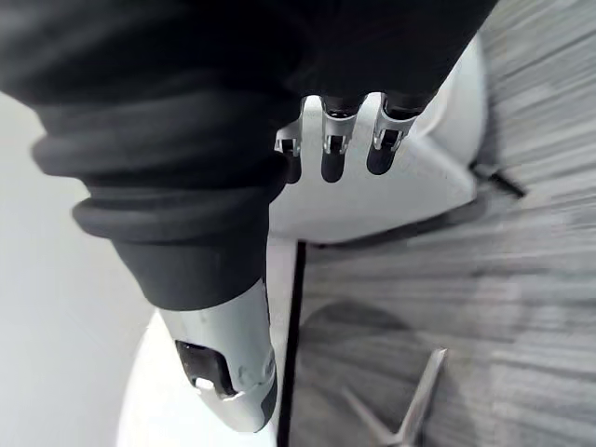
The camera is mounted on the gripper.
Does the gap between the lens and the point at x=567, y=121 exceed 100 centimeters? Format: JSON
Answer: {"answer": false}
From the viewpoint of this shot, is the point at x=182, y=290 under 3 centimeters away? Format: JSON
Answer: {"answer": false}
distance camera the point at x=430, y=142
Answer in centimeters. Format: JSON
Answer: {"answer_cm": 42.5}
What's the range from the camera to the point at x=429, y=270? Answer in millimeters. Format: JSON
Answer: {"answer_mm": 659}
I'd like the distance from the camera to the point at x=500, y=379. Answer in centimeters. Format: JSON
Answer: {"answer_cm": 50.7}
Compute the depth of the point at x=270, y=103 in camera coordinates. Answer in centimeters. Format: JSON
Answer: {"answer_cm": 5.5}
